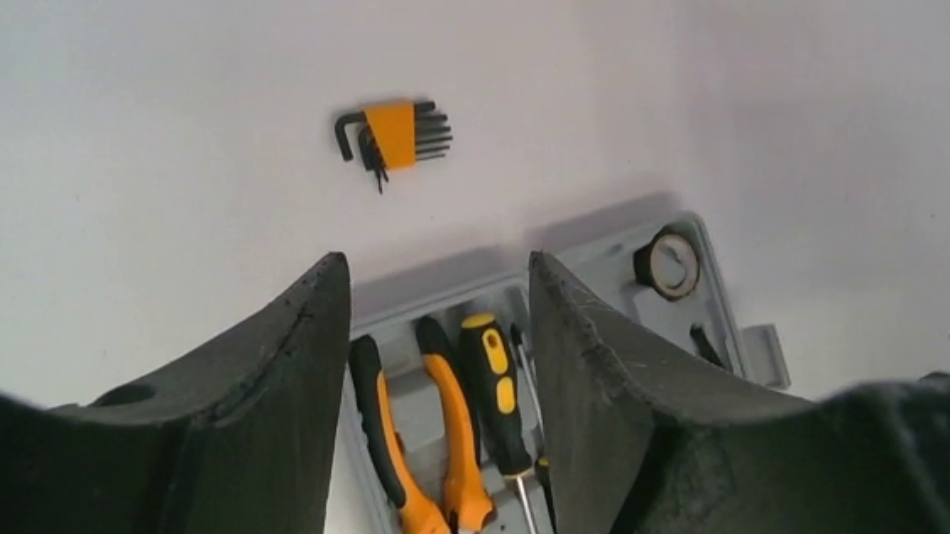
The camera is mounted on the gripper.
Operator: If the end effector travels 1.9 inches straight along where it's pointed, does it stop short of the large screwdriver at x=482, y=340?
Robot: yes
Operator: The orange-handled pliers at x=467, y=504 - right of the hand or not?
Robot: yes
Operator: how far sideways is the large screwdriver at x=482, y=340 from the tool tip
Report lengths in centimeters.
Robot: right: 2.0 centimeters
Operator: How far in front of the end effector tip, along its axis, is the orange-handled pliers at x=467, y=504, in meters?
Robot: 0.005 meters
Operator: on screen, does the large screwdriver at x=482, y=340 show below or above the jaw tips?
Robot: below
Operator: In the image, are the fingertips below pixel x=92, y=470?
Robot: no
